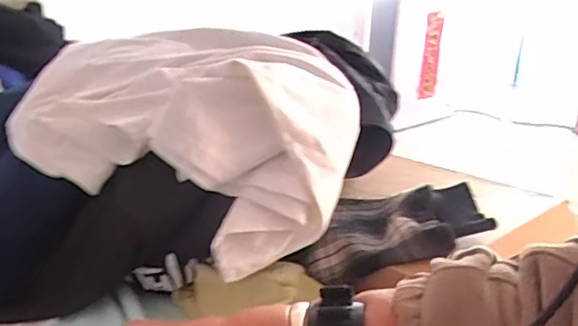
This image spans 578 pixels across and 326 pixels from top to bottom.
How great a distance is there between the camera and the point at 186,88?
1.733 ft

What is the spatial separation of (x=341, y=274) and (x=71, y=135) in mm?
325

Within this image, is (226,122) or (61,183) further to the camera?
(61,183)

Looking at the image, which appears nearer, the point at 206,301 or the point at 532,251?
the point at 532,251

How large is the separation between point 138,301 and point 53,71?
0.320 m

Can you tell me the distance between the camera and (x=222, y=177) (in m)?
0.526

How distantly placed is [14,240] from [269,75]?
33.0 centimetres

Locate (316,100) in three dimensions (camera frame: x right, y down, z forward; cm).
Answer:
(2.9, -6.5, 55.9)

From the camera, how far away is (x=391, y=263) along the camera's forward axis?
1.756ft

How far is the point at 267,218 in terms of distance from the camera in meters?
0.524

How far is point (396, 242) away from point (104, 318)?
0.313 meters

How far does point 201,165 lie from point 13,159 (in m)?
0.237

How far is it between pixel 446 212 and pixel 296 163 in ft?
0.550

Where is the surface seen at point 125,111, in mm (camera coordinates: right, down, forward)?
(-175, -55, 573)

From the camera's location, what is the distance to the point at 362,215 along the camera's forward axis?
630mm

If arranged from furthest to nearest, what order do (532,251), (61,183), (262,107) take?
(61,183) → (262,107) → (532,251)

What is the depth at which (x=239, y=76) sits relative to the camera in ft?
1.745

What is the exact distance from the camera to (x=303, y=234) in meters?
0.526

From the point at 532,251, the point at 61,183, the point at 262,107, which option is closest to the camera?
the point at 532,251

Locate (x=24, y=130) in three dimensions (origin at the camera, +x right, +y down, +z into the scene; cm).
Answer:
(-29.6, -3.6, 60.0)

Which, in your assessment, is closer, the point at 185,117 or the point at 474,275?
the point at 474,275

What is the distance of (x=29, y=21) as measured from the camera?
96.0cm

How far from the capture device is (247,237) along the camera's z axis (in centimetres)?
52.3
